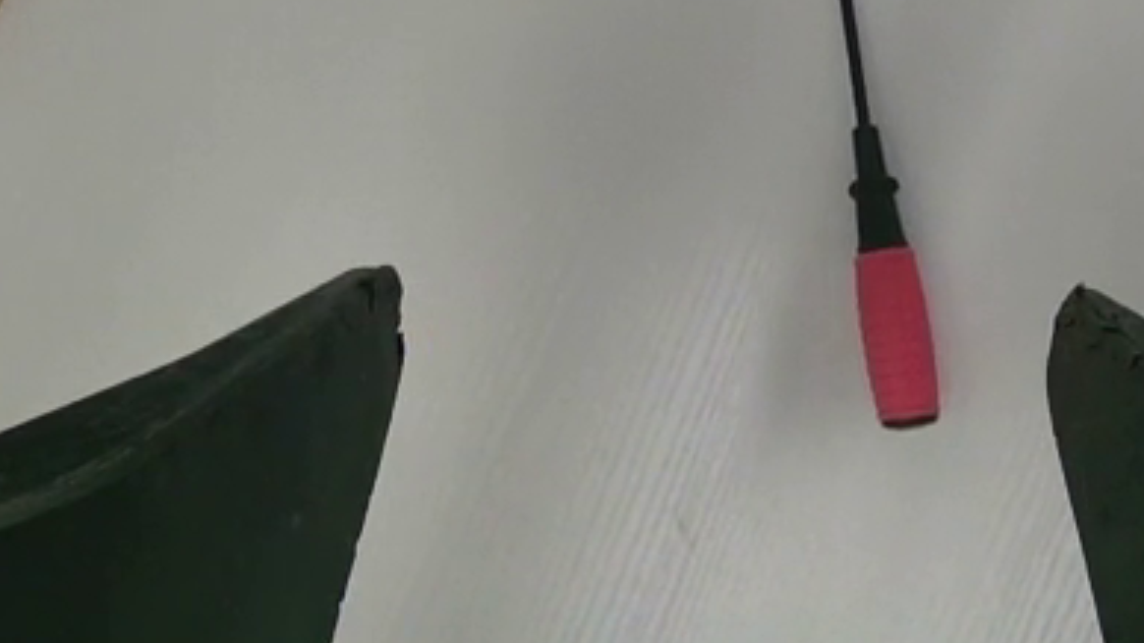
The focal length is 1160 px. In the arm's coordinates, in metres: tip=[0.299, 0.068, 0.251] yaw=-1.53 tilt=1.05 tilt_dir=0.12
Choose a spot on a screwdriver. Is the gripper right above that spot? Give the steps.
Screwdriver: at (894, 320)
Going straight down, the gripper lands at: (824, 343)
Offset right in the image ≈ 0.022 m
Offset up in the image ≈ 0.007 m
Image right, in the arm's axes = (cos(yaw), sin(yaw)) = (cos(-1.53), sin(-1.53)) = (0.041, -0.999)
Image up, in the arm's axes = (-sin(yaw), cos(yaw)) = (0.999, 0.041)
Move = offset right * image right + offset up * image up = 0.022 * (0.041, -0.999) + 0.007 * (0.999, 0.041) = (0.008, -0.022) m
Target = tip + move = (0.299, 0.068) + (0.008, -0.022) = (0.307, 0.046) m
Distance to move = sqrt(0.008^2 + (-0.022)^2) = 0.023 m
Lined up (within 0.02 m)? 0.023 >= 0.02, so no
